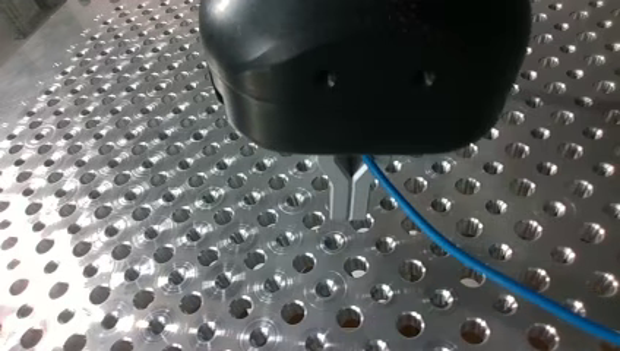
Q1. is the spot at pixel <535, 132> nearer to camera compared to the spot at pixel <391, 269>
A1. no

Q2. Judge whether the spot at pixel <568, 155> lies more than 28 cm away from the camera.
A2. no

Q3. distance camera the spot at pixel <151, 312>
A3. It's 16.9 cm away.

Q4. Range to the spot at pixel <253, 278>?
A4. 17.1 cm, roughly.

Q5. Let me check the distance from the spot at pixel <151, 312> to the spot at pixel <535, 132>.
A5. Looks like 17.5 cm.

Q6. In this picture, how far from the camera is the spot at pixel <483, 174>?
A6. I'd estimate 18.2 cm.

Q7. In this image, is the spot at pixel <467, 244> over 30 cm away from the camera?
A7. no

